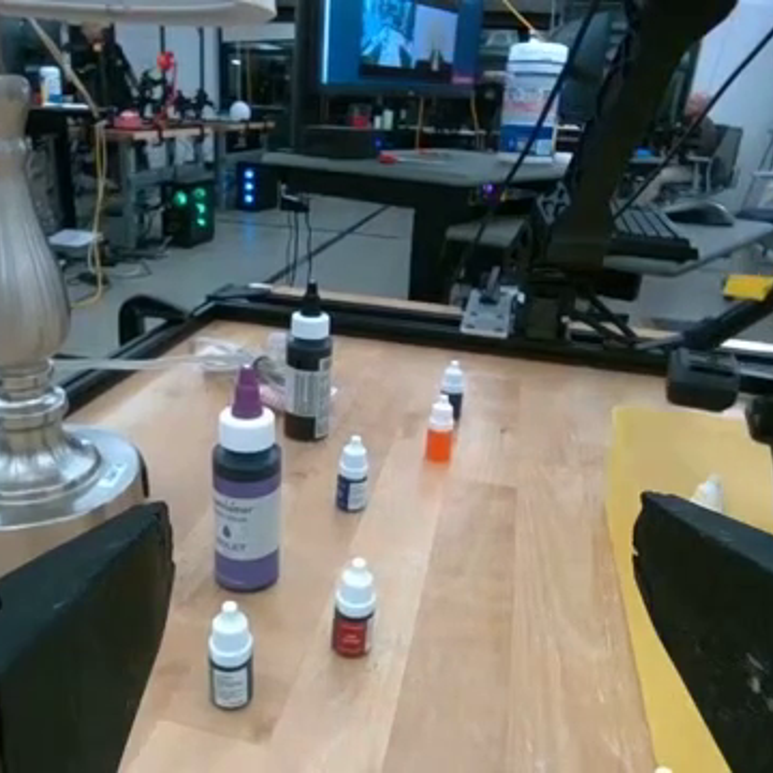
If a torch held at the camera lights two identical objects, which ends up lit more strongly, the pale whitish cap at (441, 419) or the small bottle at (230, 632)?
the small bottle
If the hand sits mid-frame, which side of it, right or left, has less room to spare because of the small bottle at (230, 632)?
left
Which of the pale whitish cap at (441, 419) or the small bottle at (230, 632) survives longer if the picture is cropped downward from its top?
the small bottle
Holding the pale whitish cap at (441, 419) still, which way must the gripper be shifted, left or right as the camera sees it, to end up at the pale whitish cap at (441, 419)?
right
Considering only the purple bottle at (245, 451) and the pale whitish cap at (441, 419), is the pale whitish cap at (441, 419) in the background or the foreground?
the background
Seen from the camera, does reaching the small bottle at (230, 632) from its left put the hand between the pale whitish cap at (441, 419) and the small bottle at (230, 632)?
no
